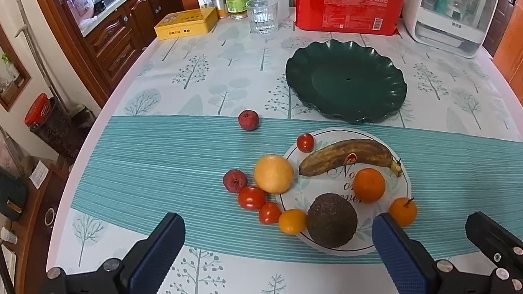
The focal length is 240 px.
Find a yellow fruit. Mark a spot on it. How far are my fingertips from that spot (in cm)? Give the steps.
Where the fingertips would meet: pixel (276, 211), depth: about 13.1 cm
Yellow fruit: pixel (272, 174), depth: about 29.3 cm
Forward = object depth - fingertip depth = 29.3 - 13.1 = 16.2 cm
Right of the fingertips: about -0.5 cm
Down from the fingertips: about -0.4 cm
Total distance = sqrt(forward^2 + right^2 + down^2) = sqrt(16.2^2 + (-0.5)^2 + (-0.4)^2) = 16.2 cm
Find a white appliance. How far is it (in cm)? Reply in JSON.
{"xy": [451, 1], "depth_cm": 40.4}
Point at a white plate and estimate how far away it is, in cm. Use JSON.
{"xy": [304, 192], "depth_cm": 32.4}
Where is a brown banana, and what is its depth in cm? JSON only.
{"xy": [345, 152], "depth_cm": 32.0}
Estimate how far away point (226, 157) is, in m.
0.364
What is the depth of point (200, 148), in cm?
37.6
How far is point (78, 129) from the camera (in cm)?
108.6
